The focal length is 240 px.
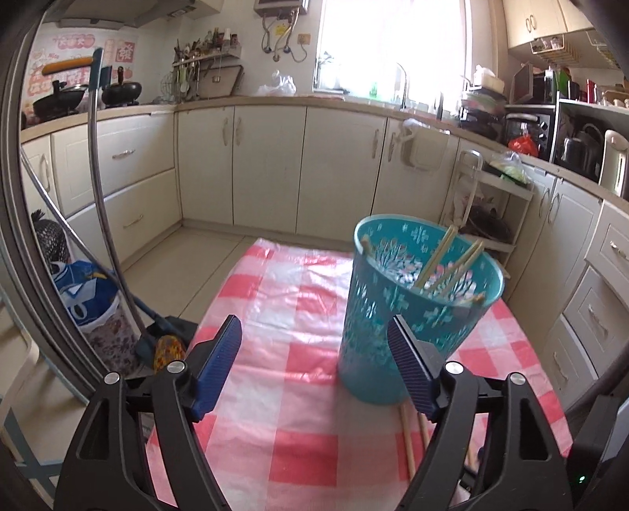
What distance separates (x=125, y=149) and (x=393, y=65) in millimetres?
1684

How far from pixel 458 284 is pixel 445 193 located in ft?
3.497

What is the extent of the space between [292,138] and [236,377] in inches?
42.74

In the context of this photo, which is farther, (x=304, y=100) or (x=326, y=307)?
(x=304, y=100)

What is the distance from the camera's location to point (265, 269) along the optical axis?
0.390 metres

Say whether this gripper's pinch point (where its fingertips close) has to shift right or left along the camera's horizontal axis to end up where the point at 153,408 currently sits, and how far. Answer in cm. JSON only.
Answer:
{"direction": "left", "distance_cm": 4.5}

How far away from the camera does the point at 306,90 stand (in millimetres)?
1368

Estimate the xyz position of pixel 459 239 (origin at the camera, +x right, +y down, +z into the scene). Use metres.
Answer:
(0.146, -0.016, 0.209)

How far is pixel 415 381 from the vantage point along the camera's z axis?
7.4 cm

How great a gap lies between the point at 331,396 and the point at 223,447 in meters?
0.121

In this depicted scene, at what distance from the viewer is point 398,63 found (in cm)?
117.1

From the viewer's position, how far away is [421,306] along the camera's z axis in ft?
0.429

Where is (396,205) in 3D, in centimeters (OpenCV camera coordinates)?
(41.6, -25.1, 114.5)

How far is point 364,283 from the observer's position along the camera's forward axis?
162 millimetres

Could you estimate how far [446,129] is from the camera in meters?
0.905

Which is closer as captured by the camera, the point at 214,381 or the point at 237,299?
the point at 214,381

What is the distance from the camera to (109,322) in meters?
0.456

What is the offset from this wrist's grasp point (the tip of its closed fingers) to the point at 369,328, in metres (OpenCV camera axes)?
(0.042, 0.019, 0.038)

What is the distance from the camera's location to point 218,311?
0.978 feet

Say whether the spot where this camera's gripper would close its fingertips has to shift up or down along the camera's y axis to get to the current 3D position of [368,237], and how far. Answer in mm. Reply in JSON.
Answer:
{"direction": "up", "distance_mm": 51}

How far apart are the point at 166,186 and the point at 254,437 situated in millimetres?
1365

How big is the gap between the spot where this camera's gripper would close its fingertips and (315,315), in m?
0.195

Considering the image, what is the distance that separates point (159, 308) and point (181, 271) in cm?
26.1

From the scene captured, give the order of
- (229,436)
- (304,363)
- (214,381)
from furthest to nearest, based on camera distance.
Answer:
(304,363)
(229,436)
(214,381)

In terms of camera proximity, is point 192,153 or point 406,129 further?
point 192,153

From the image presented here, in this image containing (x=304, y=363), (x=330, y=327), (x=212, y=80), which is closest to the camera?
(x=304, y=363)

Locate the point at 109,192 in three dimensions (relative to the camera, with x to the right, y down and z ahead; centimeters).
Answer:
(-89.4, -27.8, 75.7)
